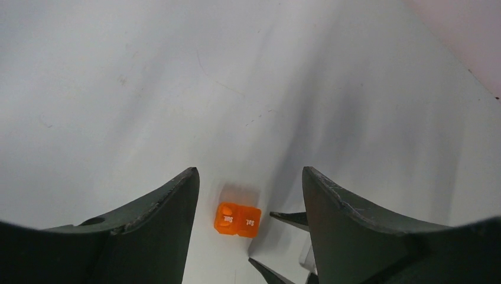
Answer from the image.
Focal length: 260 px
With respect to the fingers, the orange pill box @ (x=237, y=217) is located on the left.
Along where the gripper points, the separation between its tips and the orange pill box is 5.9 centimeters.
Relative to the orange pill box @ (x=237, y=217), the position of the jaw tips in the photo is higher.
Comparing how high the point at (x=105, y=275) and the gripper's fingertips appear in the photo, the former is lower.
